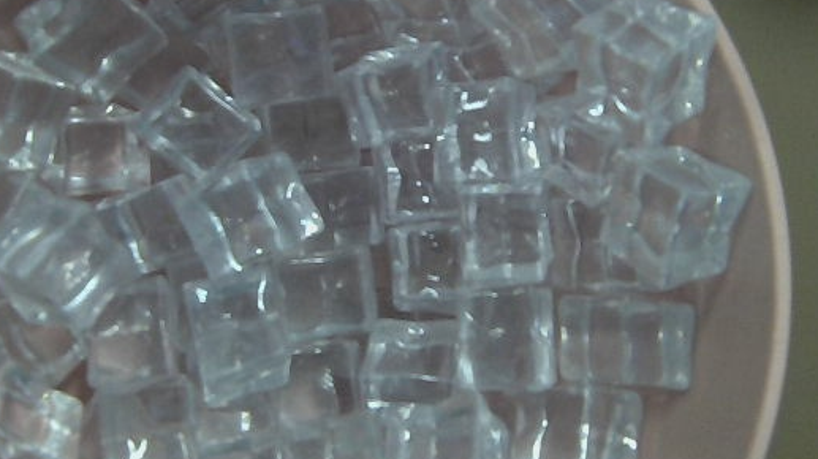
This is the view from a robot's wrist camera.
If this photo were rotated 180 degrees, which would then sit nearer the top edge, the settled cube at 7,443 or the ice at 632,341?

the settled cube

Of the ice and the settled cube at 7,443, how many sit further right in the photo than the settled cube at 7,443: one or none?

one

Would you need to subtract from the ice's x-coordinate to reach the centre's x?

yes

Reading the image from its top edge downward, does the ice come after the settled cube at 7,443?

no

